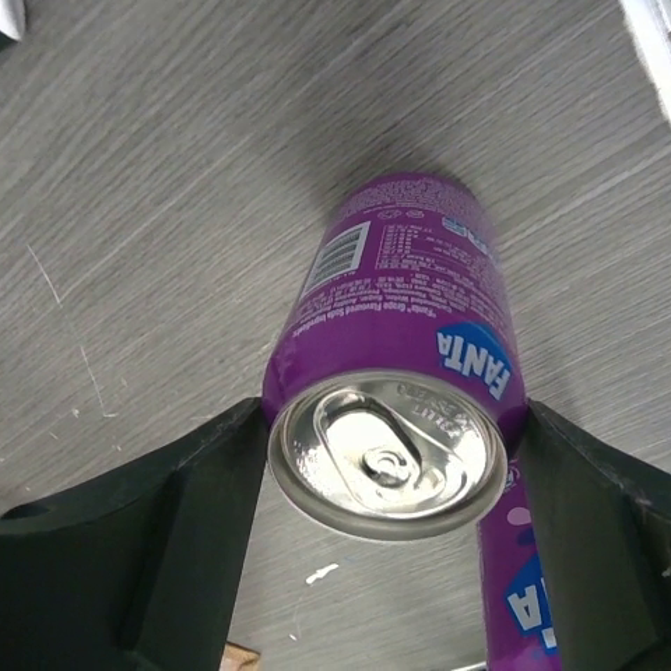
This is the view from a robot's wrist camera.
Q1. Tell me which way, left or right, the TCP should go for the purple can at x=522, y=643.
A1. Right

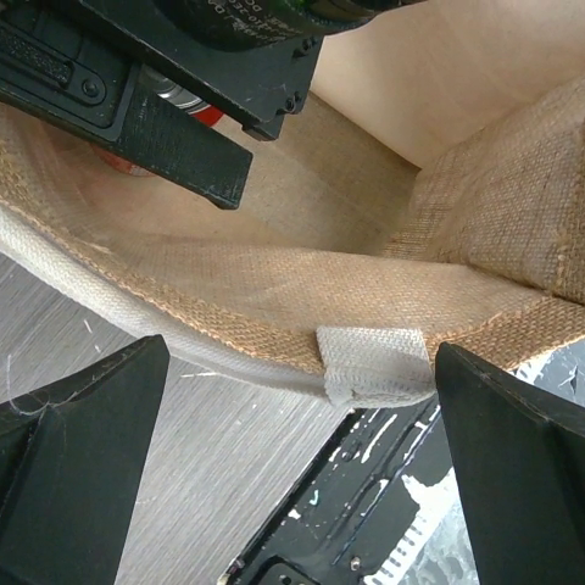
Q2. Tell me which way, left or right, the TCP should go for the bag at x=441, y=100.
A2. Right

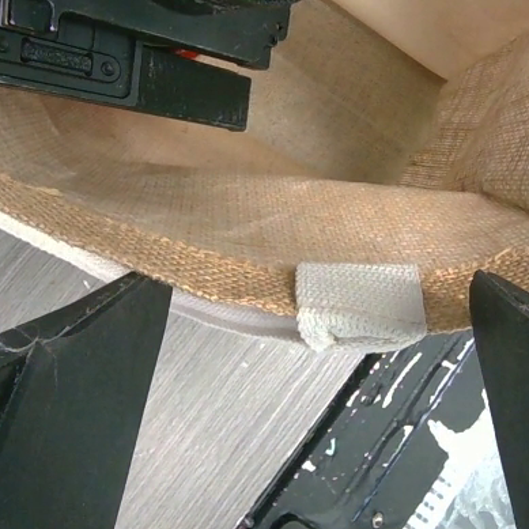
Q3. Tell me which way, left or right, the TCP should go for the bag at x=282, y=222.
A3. Left

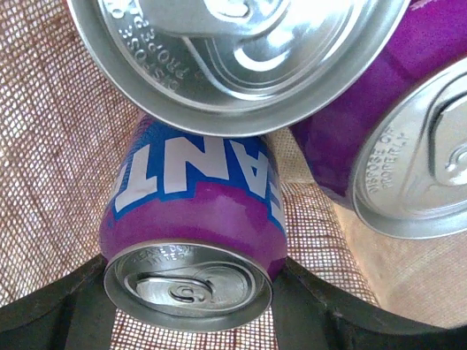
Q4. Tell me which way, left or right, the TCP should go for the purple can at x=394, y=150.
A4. Right

